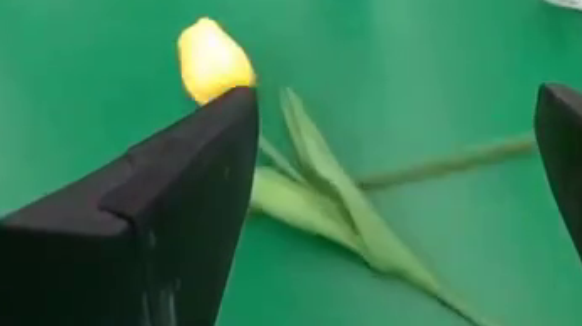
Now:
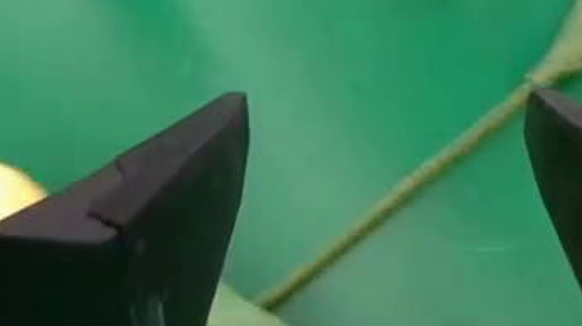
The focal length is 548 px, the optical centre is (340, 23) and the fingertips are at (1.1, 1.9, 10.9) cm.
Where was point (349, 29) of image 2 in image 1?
[481, 37]
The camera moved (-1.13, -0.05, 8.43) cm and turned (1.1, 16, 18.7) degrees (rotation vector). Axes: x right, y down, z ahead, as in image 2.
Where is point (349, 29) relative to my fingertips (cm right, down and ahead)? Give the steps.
Same point in image 1: (481, 37)
Lens distortion: small
Without the rotation = (481, 37) rotated by (-1.1, -16, -18.7) degrees = (326, 27)
Parallax in x = 326 - 349 = -23 px
Pixels from centre = 326 - 340 = -14 px
Depth = (focal length * move right - pixels from centre * move ahead) / parallax = (548 * (-1.13) - (-14) * 8.43) / (-23) = (-619.24 - (-118.02)) / (-23) = -501.22 / (-23) = 21.8 cm
Right of the camera = (x - centre x) * depth / focal length = (349 - 340) * 21.8 / 548 = 0.4 cm
Down from the camera = (y - centre y) * depth / focal length = (29 - 23) * 21.8 / 548 = 0.2 cm
Offset = (right, down, depth) - fingertips = (0.4, 0.2, 21.8) - (1.1, 1.9, 10.9) = (-0.7, -1.7, 10.9) cm
Would the fingertips close on that exact spot? no
